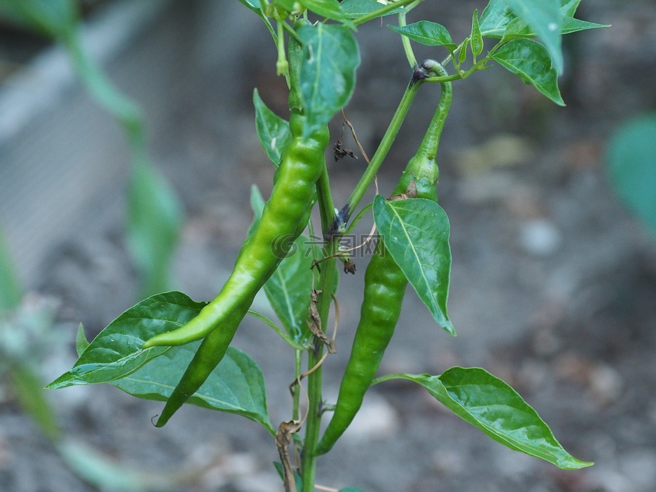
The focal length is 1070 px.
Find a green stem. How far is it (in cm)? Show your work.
Position in the image: (381, 149)
Endpoints: (344, 221), (418, 82)
Apparent size = √((418 − 344)² + (221 − 82)²) = 157 px
Real size ≈ 4.6 cm
Distance from the camera = focal length × real size / apparent size = 1070 × 4.6 / 157 = 31.4 cm
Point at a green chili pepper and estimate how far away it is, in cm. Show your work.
Position in the image: (385, 285)
Endpoints: (325, 452), (443, 69)
Apparent size = √((443 − 325)² + (452 − 69)²) = 401 px
Real size ≈ 12.3 cm
Distance from the camera = focal length × real size / apparent size = 1070 × 12.3 / 401 = 32.8 cm
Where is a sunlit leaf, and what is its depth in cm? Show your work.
Position in the image: (496, 412)
Endpoints: (389, 375), (588, 465)
Apparent size = √((588 − 389)² + (465 − 375)²) = 218 px
Real size ≈ 6.6 cm
Distance from the camera = focal length × real size / apparent size = 1070 × 6.6 / 218 = 32.4 cm
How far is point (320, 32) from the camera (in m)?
0.27
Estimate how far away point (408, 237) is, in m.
0.30
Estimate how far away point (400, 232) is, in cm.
29.8
